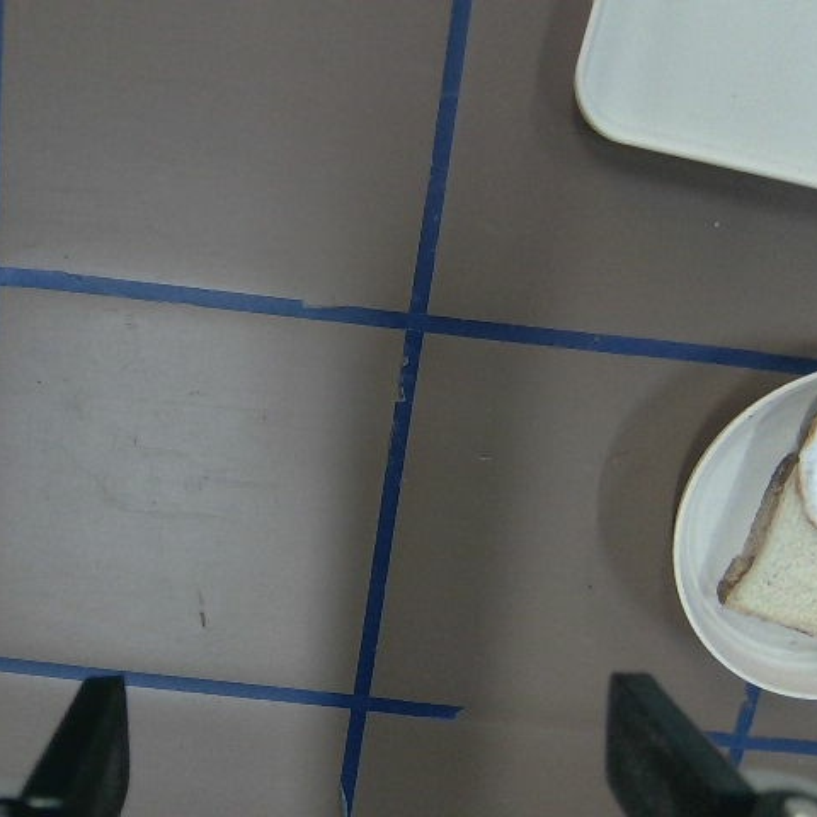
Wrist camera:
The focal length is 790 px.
Would someone who claims the plate at (795, 664) lies right of the image centre be mistaken? Answer: no
To hold on to the bread at (783, 577) for as long as possible while panning, which way should the camera go, right or left? Answer: right
Is the gripper's horizontal pixel coordinate smaller or larger than the bread at (783, 577)'s, when x is measured from the right edge of the camera image? Answer: larger
